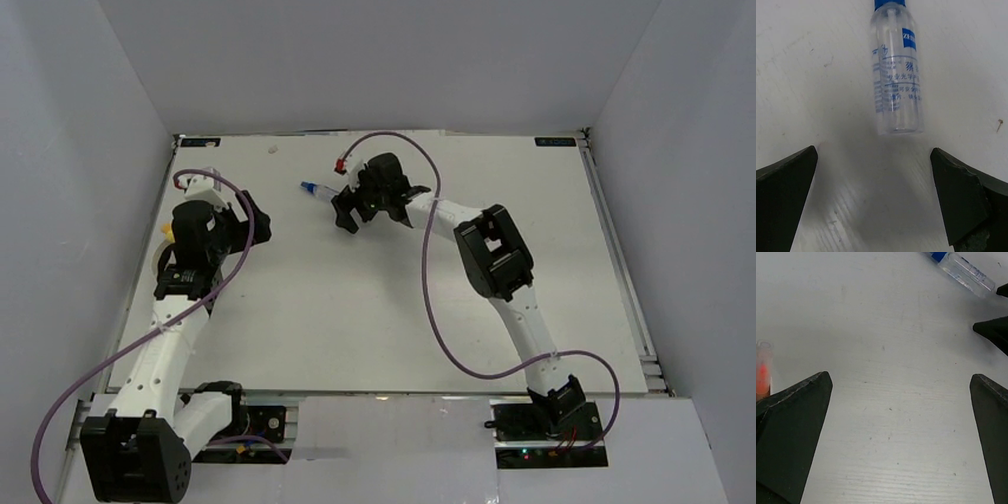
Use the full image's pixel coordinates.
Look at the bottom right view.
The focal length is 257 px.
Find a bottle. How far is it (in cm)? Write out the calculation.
Position in the image: (962, 270)
Edges: (950, 276), (964, 258)
Size in pixels = √((964 − 950)² + (276 − 258)²) = 23 px
True size ≈ 3.3 cm
Distance from the camera = focal length × true size ÷ size in pixels = 257 × 3.3 ÷ 23 = 36.9 cm
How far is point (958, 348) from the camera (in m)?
0.382
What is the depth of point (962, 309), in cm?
40.0
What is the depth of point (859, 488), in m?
0.300
